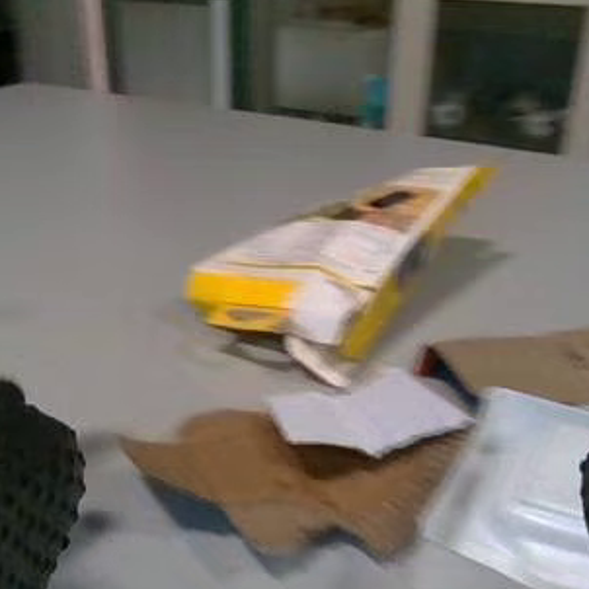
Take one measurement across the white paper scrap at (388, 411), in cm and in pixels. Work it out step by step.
Actual size ≈ 7.0 cm
Edge pixels: (283, 437), (450, 397)
Size in the image = √((450 − 283)² + (437 − 397)²) = 172 px
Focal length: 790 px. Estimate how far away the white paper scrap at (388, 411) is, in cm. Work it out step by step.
Depth = focal length × actual size ÷ size in the image = 790 × 7.0 ÷ 172 = 32.2 cm
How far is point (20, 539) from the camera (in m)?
0.080
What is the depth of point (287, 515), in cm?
28.1
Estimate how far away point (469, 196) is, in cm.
46.7
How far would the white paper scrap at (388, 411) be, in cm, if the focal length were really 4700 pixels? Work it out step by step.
Depth = focal length × actual size ÷ size in the image = 4700 × 7.0 ÷ 172 = 191.3 cm
